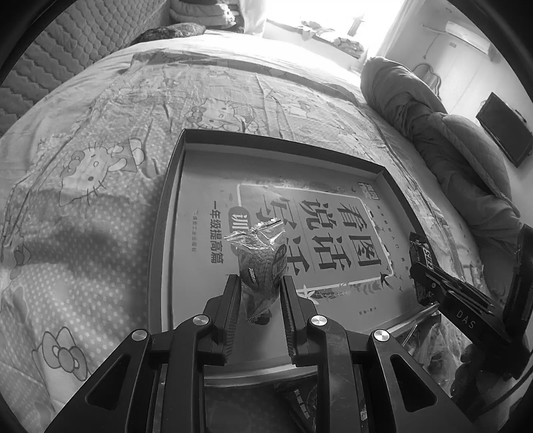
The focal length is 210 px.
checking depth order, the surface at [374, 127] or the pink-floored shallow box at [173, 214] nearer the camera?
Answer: From the camera's viewpoint, the closer of the surface at [374, 127] and the pink-floored shallow box at [173, 214] is the pink-floored shallow box at [173, 214].
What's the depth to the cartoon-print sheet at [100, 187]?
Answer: Looking through the camera, the cartoon-print sheet at [100, 187] is about 14.8 cm away.
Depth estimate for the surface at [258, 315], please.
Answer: Looking through the camera, the surface at [258, 315] is about 13.5 cm away.
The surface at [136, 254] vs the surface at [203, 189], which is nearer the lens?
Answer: Between the surface at [136, 254] and the surface at [203, 189], the one closer to the camera is the surface at [136, 254].
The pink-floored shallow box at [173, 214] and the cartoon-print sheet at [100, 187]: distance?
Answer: The 3D distance between the pink-floored shallow box at [173, 214] and the cartoon-print sheet at [100, 187] comes to 8.5 cm.
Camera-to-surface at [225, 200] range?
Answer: In this image, the depth of the surface at [225, 200] is roughly 18.8 cm.
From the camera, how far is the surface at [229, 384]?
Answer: From where the picture was taken, the surface at [229, 384] is about 8.4 cm away.
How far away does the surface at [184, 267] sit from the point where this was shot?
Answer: Relative to the camera, the surface at [184, 267] sits at a depth of 14.0 cm.
